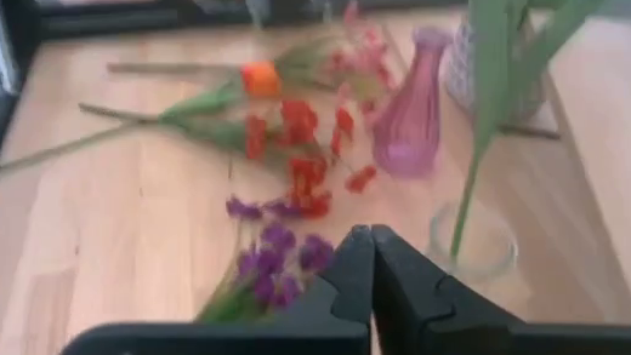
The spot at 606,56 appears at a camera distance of 0.30m.
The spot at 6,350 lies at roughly 0.30m from the camera.
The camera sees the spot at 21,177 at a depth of 0.40m.
